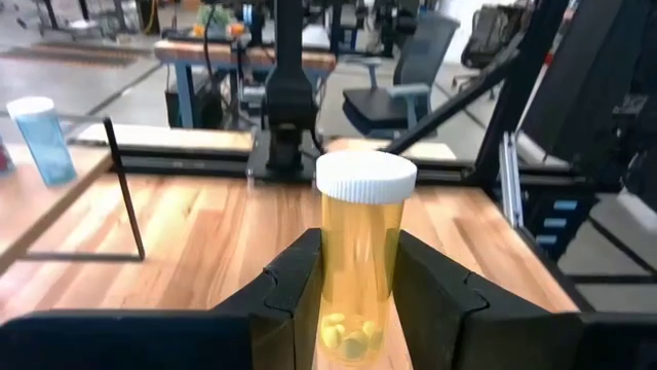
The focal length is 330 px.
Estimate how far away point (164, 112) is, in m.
2.77
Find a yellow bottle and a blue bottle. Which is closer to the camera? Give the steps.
Yellow bottle: pixel (358, 261), depth ≈ 9.0 cm
Blue bottle: pixel (42, 138), depth ≈ 24.8 cm
Comparison: 9.0 < 24.8
Closer to the camera: yellow bottle
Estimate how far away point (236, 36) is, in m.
1.47
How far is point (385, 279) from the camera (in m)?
0.10
